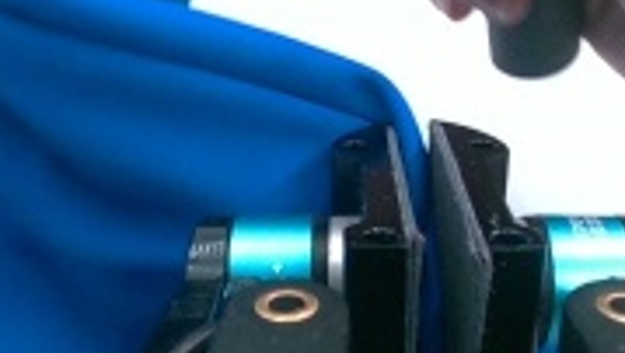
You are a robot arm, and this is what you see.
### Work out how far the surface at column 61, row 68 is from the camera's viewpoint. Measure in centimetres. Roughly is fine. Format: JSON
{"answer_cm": 11}

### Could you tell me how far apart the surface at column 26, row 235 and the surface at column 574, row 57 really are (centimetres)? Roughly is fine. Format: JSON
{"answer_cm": 13}

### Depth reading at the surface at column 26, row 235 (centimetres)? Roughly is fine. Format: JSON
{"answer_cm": 13}

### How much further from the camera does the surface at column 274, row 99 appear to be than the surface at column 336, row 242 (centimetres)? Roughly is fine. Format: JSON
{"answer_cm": 3}

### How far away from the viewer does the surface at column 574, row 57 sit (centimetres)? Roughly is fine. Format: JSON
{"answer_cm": 18}

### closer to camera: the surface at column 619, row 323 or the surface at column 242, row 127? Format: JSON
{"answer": "surface at column 619, row 323"}

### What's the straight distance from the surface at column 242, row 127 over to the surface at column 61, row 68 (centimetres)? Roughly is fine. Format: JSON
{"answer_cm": 3}

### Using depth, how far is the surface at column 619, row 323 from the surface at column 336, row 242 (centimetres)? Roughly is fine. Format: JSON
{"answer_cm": 3}

